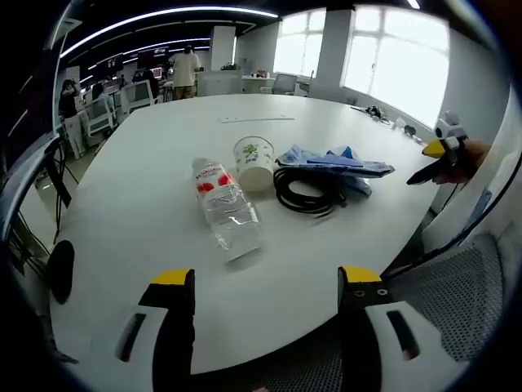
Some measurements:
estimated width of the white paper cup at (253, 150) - 5.6 centimetres
